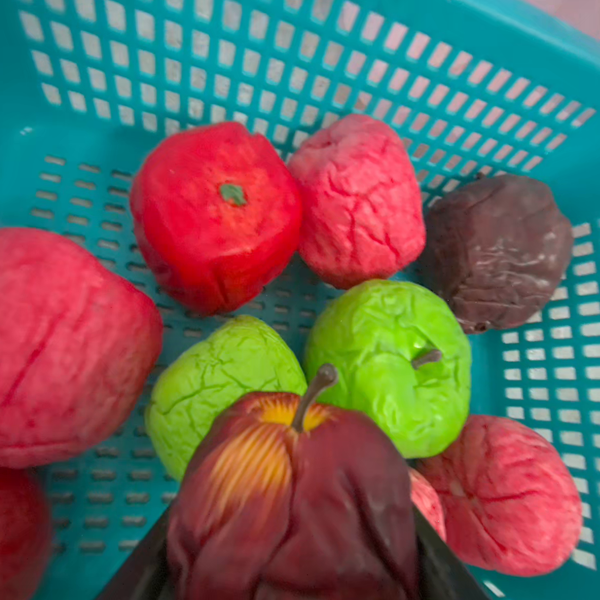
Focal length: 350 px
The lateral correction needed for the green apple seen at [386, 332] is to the right.
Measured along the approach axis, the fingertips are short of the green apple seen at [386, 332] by 58 mm.
